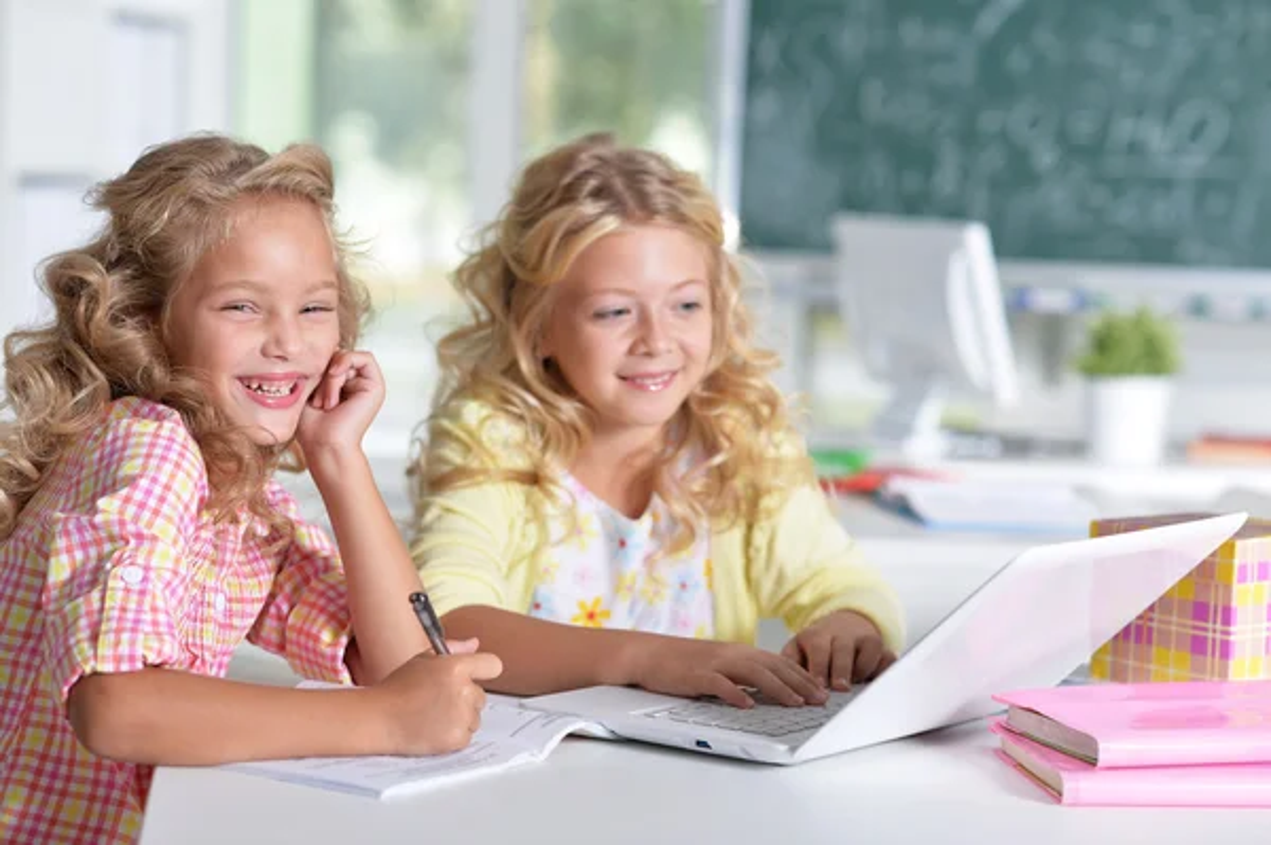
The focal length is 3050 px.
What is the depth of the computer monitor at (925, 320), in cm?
417.2
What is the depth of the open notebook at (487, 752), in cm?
197.2
